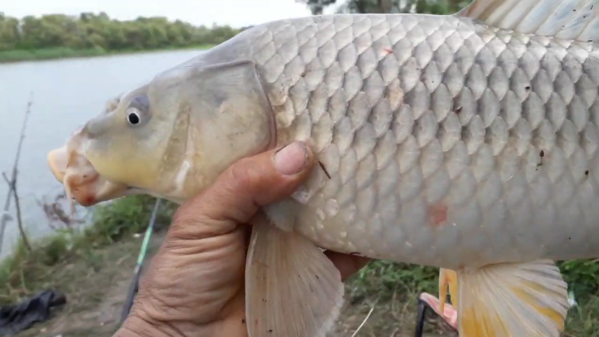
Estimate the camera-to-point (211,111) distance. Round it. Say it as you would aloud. One hundred twenty-six centimetres
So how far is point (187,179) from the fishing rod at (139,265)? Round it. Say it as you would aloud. One hundred sixty-two centimetres
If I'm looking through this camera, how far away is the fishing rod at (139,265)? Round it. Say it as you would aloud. Two hundred eighty-two centimetres
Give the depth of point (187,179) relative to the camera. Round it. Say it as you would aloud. One hundred twenty-eight centimetres
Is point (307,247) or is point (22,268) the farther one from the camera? Point (22,268)
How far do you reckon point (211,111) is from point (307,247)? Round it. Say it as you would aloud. Twenty-seven centimetres
